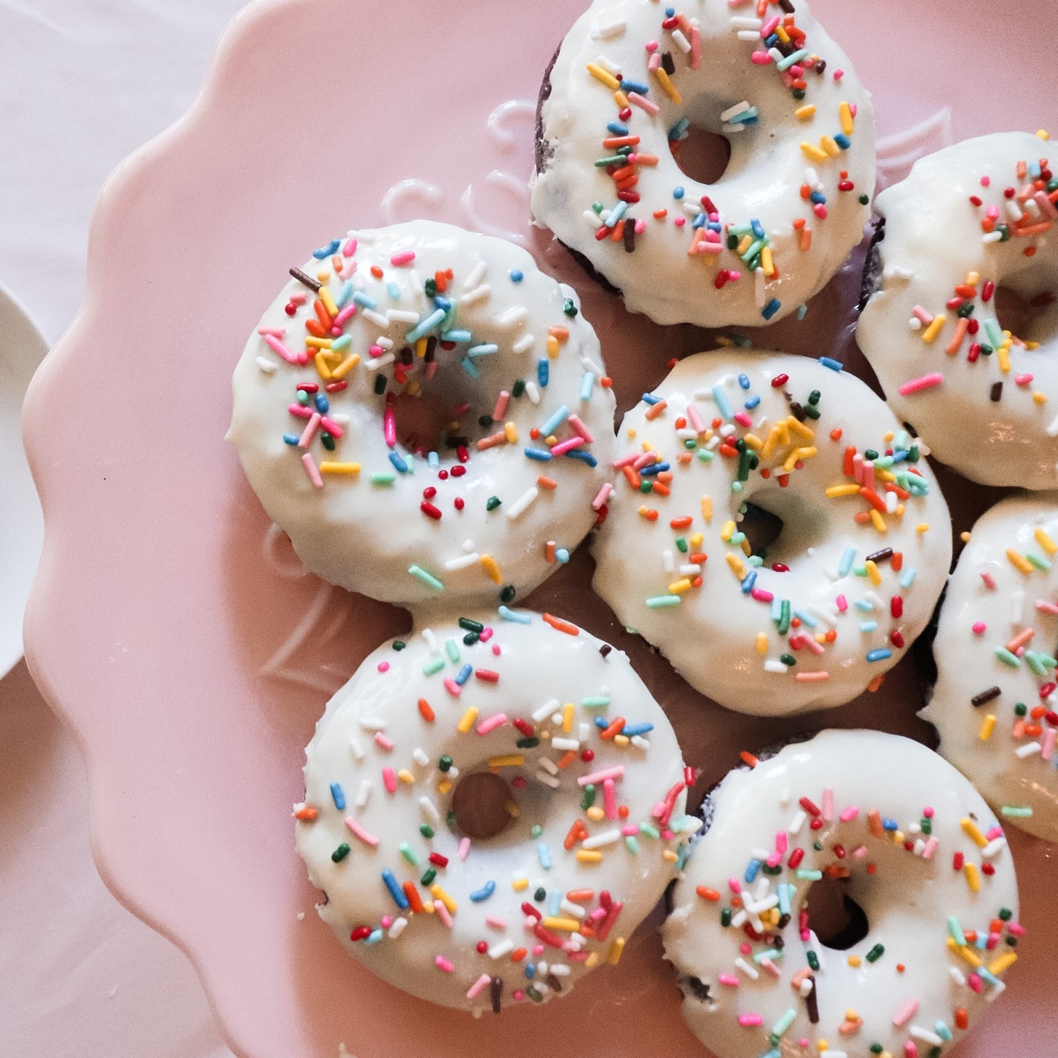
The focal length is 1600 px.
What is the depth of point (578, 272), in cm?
33.1
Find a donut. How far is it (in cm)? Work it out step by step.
Location: (518, 814)
Edges: (390, 982), (594, 639)
Span in pixels = √((594 - 390)² + (982 - 639)²) = 399 px
Real span ≈ 7.6 cm
Depth = focal length × real span / span in pixels = 1600 × 7.6 / 399 = 30.5 cm
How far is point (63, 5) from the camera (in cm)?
36.5
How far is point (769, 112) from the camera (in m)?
0.33
